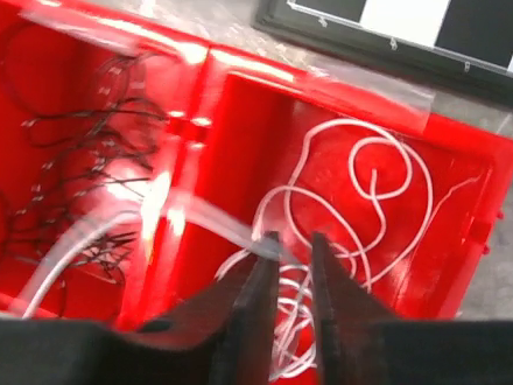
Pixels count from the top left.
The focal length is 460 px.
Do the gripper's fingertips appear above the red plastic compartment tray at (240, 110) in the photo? no
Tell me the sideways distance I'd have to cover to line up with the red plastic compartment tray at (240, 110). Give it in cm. left by 2.5 cm
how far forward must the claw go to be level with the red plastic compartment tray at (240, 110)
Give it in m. roughly 0.065 m
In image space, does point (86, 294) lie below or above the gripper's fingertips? below
